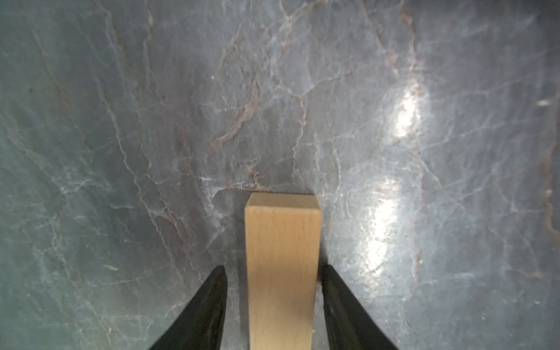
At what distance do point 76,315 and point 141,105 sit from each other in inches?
5.22

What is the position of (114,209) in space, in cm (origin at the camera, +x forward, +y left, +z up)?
(9.8, 8.1, -1.9)

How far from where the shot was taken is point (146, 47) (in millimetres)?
77

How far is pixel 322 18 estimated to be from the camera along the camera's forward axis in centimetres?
7.0

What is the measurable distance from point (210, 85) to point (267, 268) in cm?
7.4

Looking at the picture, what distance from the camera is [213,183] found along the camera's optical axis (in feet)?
0.29

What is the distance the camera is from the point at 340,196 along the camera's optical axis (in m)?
0.09

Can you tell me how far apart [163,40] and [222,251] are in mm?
90

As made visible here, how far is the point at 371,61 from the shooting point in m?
0.07

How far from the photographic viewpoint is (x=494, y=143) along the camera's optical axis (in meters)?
0.08

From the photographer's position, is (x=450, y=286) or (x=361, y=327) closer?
(x=361, y=327)

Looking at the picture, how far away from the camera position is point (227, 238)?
0.10 meters

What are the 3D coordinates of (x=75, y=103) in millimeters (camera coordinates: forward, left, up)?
(85, 87, 27)

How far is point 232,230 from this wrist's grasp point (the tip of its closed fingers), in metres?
0.03

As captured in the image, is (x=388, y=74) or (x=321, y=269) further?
(x=321, y=269)

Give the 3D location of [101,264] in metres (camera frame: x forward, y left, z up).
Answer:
(0.108, 0.096, -0.049)

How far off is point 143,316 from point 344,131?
148 millimetres

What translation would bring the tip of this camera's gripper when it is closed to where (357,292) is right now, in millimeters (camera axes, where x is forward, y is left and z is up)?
(5, -41, -8)

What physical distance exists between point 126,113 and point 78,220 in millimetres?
63

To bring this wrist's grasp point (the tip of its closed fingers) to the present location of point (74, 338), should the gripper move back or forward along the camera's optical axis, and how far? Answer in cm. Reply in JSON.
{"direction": "forward", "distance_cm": 3.1}

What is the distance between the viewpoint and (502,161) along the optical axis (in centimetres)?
8.0

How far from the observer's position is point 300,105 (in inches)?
3.09

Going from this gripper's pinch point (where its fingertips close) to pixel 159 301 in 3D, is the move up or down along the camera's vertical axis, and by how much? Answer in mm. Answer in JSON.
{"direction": "down", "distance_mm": 20}

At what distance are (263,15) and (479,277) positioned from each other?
147mm

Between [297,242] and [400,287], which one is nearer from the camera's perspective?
[297,242]
